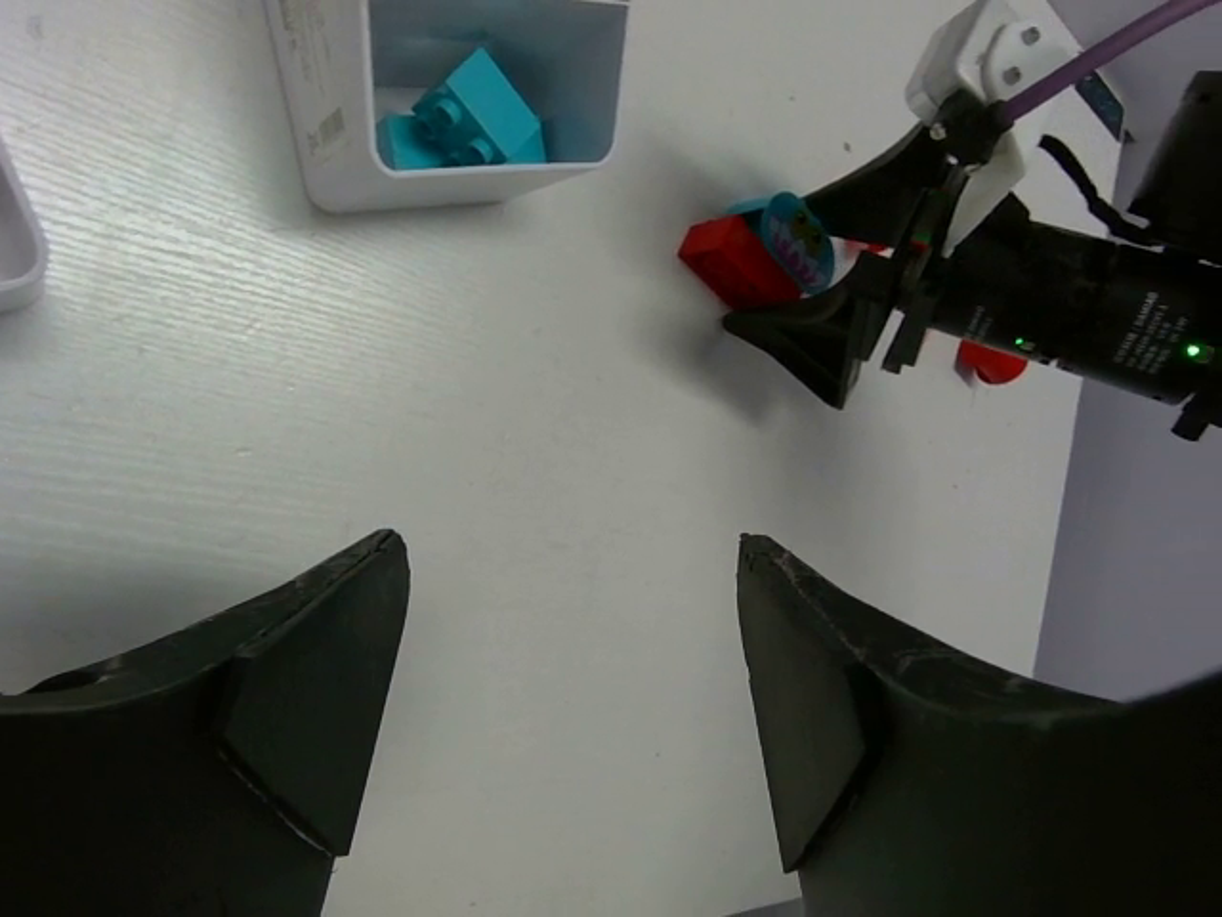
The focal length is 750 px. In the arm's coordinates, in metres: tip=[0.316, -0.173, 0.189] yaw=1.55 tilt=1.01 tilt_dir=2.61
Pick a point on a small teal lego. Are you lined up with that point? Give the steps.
Small teal lego: at (472, 115)
Where the gripper would land if it went straight down: (301, 488)
Gap right in the picture ≈ 0.035 m
Gap up in the picture ≈ 0.127 m
Picture right, in the arm's axes = (cos(yaw), sin(yaw)) = (cos(1.55), sin(1.55)) = (0.021, 1.000)
Picture up, in the arm's axes = (-sin(yaw), cos(yaw)) = (-1.000, 0.021)
Move = gap right * picture right + gap up * picture up = 0.035 * (0.021, 1.000) + 0.127 * (-1.000, 0.021) = (-0.126, 0.038) m
New position = tip + move = (0.316, -0.173) + (-0.126, 0.038) = (0.190, -0.135) m
Length of the move = sqrt((-0.126)^2 + 0.038^2) = 0.132 m
Lined up (within 0.02 m)? 0.132 >= 0.02, so no
